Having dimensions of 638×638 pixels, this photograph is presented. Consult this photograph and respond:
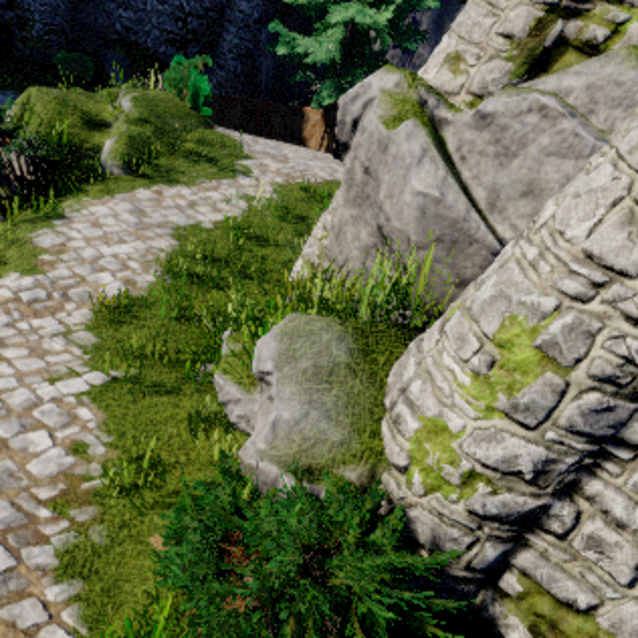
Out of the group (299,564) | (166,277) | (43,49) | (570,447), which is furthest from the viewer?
(43,49)

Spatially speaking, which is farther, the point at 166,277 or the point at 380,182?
the point at 166,277

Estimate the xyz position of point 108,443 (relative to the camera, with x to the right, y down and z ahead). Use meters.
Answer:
(-2.12, 1.25, 6.15)

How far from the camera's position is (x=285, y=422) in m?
5.33

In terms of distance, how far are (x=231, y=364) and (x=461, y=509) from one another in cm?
276

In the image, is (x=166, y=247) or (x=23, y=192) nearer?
(x=166, y=247)

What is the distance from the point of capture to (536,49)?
7.81 metres

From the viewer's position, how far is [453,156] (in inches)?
281

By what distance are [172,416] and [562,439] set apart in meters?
3.83

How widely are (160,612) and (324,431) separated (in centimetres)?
196

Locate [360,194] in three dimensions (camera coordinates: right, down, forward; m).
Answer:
(0.40, -1.29, 7.65)

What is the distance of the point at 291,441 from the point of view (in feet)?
17.4

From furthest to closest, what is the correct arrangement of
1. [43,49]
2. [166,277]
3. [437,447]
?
[43,49], [166,277], [437,447]

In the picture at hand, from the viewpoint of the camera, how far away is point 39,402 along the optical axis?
6.41 metres

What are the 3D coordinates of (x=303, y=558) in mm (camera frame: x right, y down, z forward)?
(-109, 1766, 4546)

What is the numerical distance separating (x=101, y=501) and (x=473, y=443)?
321 centimetres

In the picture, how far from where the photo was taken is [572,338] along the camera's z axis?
4571 mm

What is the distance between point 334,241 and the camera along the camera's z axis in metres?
8.54

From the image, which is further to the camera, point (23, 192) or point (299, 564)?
point (23, 192)

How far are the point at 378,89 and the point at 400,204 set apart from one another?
5.00 feet

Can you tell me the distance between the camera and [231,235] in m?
11.6

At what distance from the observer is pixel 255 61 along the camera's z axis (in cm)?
2644

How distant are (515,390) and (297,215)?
9564 mm
